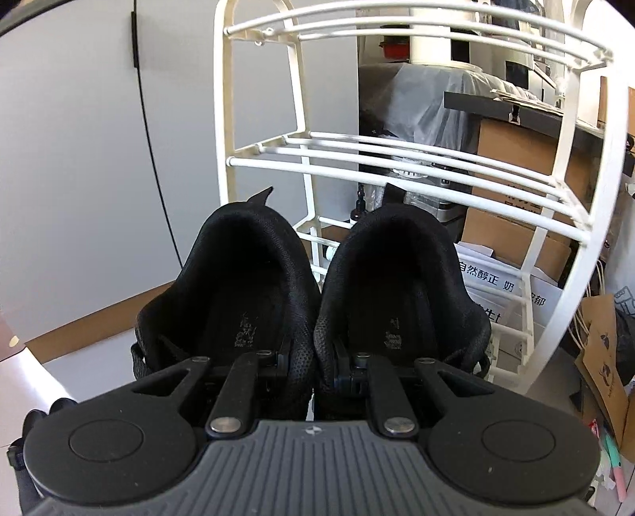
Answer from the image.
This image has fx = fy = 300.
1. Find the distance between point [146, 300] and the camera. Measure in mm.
600 mm.
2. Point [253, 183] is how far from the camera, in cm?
60.5 cm.
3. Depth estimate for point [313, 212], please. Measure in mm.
559 mm.
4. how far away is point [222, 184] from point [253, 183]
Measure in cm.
26.3 cm.
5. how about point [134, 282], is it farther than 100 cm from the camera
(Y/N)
N.
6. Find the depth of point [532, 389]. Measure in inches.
17.3 in.
